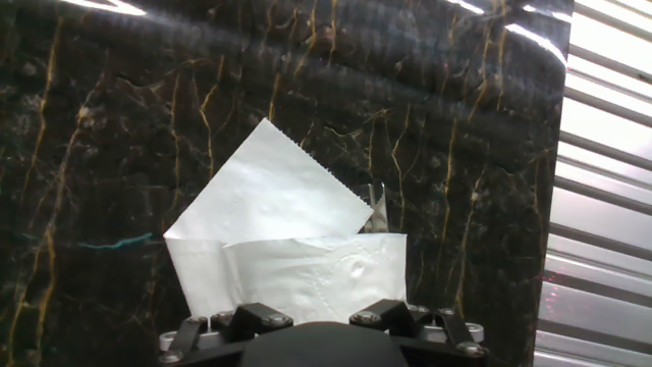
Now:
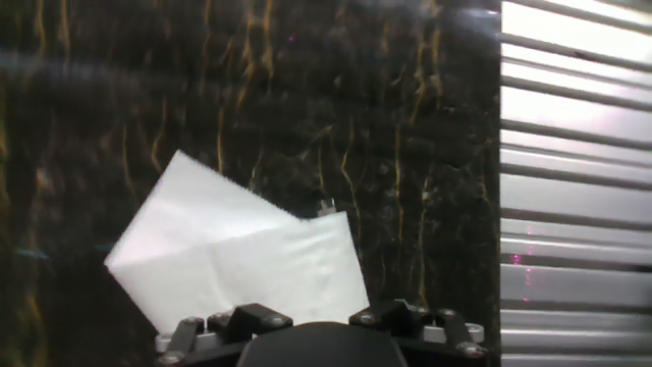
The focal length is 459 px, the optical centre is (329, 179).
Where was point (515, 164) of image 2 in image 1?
[569, 179]
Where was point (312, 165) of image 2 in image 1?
[362, 146]
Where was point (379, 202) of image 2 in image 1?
[426, 195]
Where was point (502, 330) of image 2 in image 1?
[536, 353]
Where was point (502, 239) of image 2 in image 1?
[547, 255]
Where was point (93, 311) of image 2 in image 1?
[115, 263]
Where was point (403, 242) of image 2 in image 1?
[446, 241]
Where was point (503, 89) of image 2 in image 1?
[564, 100]
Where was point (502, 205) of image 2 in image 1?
[551, 219]
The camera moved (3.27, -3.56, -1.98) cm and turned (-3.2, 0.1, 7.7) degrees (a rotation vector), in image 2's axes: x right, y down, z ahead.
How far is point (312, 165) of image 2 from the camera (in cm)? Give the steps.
Same point in image 1: (362, 146)
Lens distortion: small
Corrected for the turn = (362, 146) rotated by (3.2, -0.1, -7.7) degrees = (355, 116)
Parallax in y = 116 − 165 = -49 px
Pixels from centre = 116 − 179 = -63 px
Depth = (focal length × move down − pixels from centre × move ahead) ÷ parallax = (459 × (-3.56) − (-63) × (-1.98)) ÷ (-49) = (-1634.04 − 124.74) ÷ (-49) = -1758.78 ÷ (-49) = 35.9 cm
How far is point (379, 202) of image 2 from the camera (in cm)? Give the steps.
Same point in image 1: (426, 195)
Lens distortion: small
Corrected for the turn = (426, 195) rotated by (3.2, -0.1, -7.7) degrees = (425, 156)
Parallax in x = 425 − 379 = 46 px
Pixels from centre = 425 − 329 = 96 px
Depth = (focal length × move right − pixels from centre × move ahead) ÷ parallax = (459 × 3.27 − 96 × (-1.98)) ÷ 46 = (1500.93 − (-190.08)) ÷ 46 = 1691.01 ÷ 46 = 36.8 cm
